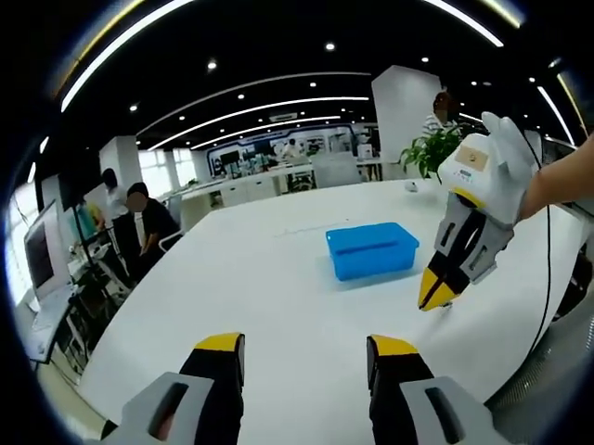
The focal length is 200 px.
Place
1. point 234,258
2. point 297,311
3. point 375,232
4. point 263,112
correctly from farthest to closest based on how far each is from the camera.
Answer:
point 263,112, point 234,258, point 375,232, point 297,311

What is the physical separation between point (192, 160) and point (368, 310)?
250.39 inches

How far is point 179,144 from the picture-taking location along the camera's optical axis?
448.9cm

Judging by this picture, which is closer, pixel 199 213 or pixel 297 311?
pixel 297 311

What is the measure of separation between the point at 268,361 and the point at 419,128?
3133 millimetres

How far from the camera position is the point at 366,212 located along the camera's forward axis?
657 millimetres

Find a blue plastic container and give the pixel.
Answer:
[371, 248]

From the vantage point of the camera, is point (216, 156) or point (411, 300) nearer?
point (411, 300)

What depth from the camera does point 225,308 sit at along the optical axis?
323mm

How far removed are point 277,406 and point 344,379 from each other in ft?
0.272

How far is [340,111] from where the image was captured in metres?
4.334

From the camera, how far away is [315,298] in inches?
12.57

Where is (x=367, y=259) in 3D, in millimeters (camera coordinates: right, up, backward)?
(104, -33, -335)

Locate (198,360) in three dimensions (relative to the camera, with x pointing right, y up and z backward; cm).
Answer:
(-5.2, -5.6, -6.8)

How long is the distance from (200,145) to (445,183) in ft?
20.668

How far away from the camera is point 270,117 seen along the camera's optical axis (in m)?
4.391

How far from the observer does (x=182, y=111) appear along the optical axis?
2817 mm

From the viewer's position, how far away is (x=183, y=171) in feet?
15.306
